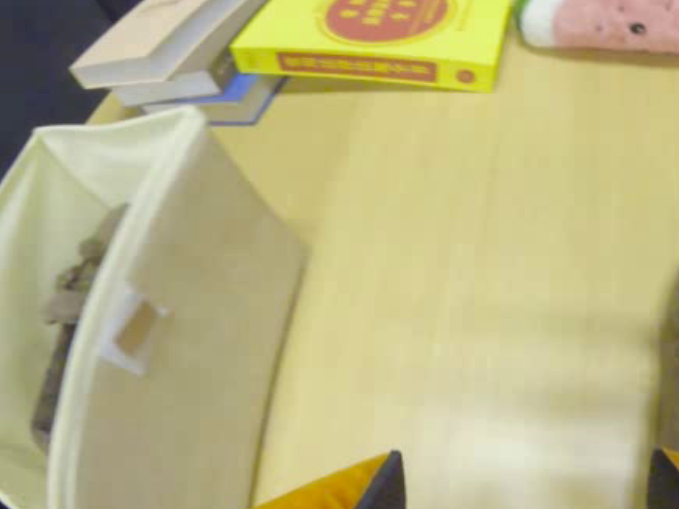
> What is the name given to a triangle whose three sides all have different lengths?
A scalene triangle
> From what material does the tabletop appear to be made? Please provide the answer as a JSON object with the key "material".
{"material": "wood"}
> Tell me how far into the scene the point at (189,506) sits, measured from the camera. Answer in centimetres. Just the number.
23.7
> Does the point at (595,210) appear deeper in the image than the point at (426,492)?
Yes
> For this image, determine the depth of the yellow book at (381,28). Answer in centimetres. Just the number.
44.3
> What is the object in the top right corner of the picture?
It is a soft-looking item patterned like a slice of watermelon.
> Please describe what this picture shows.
The picture shows a light wooden surface holding a cream-coloured open bin with brownish items inside, several books, and part of a watermelon-patterned soft item, with orange and black gripper fingers visible at the bottom edge.
